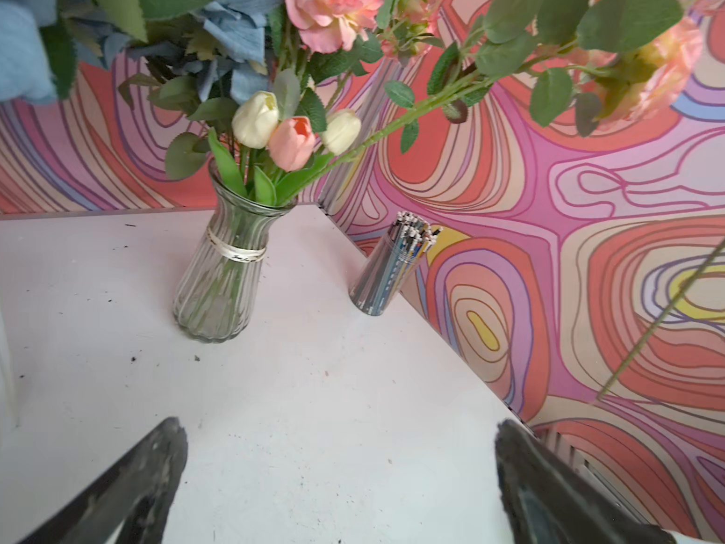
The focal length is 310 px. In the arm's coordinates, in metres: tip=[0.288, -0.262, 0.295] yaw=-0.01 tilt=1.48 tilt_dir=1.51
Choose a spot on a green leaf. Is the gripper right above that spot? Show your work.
Green leaf: pixel (627, 20)
Spot straight below the gripper: below the image
Offset right in the image ≈ 0.112 m
Offset up in the image ≈ 0.182 m
Image right, in the arm's axes = (cos(yaw), sin(yaw)) = (cos(-0.01), sin(-0.01)) = (1.000, -0.010)
Image up, in the arm's axes = (-sin(yaw), cos(yaw)) = (0.010, 1.000)
Move = offset right × image right + offset up × image up = 0.112 × (1.000, -0.010) + 0.182 × (0.010, 1.000) = (0.114, 0.181) m
Goal = tip + move = (0.288, -0.262) + (0.114, 0.181) = (0.402, -0.081) m
Distance to move = √(0.114² + 0.181²) = 0.214 m
Lined up (within 0.02 m)? 0.214 ≥ 0.02, so no
